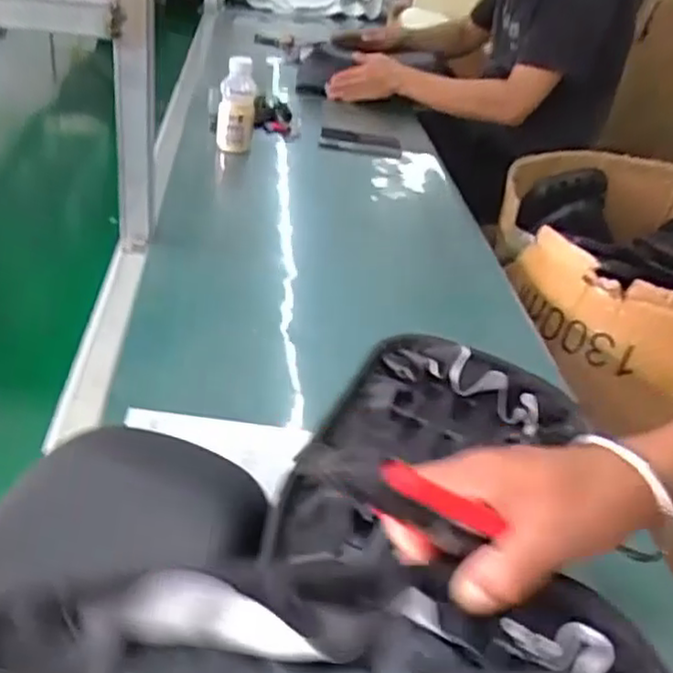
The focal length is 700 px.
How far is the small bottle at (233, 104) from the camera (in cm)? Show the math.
Edges: (241, 56), (232, 153)
Actual size ≈ 16.9 cm
Apparent size = √((241 - 232)² + (153 - 56)²) = 97 px
Depth = focal length · actual size / apparent size = 700 · 16.9 / 97 = 122.0 cm
